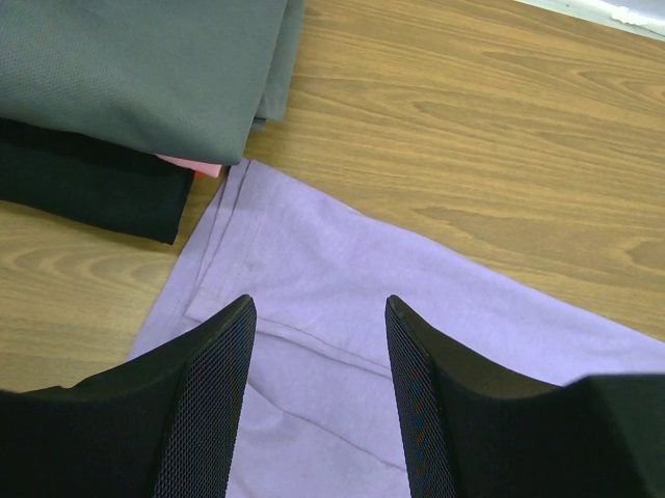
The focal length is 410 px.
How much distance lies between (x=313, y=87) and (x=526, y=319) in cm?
24.4

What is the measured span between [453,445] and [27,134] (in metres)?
0.265

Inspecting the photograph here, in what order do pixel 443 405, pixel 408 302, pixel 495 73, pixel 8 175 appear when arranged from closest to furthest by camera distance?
1. pixel 443 405
2. pixel 8 175
3. pixel 408 302
4. pixel 495 73

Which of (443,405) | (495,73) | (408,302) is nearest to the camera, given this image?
(443,405)

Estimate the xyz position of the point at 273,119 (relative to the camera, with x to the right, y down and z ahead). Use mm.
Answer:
(-38, -83, 252)

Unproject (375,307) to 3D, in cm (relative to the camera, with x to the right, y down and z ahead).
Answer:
(2.9, 3.8, 28.8)

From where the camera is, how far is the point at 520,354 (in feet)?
0.981

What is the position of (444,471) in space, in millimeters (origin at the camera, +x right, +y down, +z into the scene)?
(19, 38, 70)

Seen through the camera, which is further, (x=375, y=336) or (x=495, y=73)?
(x=495, y=73)

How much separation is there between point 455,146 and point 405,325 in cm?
26.0

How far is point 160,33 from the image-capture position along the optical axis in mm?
199

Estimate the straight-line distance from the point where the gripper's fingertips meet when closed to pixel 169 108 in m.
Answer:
0.127

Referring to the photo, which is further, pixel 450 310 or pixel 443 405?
pixel 450 310

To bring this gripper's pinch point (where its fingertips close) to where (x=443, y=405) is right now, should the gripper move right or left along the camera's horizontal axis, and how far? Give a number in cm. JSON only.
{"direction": "right", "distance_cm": 2.4}

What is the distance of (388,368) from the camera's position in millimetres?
278

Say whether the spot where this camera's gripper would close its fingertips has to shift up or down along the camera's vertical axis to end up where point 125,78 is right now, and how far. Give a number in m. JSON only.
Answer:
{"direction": "up", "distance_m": 0.102}

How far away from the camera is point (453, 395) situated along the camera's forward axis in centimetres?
6.3

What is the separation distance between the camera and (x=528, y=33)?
37.9cm

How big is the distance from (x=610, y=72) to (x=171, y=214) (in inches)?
16.46

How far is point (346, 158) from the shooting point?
31.4cm

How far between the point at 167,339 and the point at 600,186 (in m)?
0.368

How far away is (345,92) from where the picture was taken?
1.074 ft

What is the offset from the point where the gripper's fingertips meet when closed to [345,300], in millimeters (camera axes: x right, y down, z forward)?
(14, 14, 136)

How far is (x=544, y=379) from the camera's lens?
0.976 ft

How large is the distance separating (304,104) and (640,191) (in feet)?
0.998

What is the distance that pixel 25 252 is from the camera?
0.843 ft
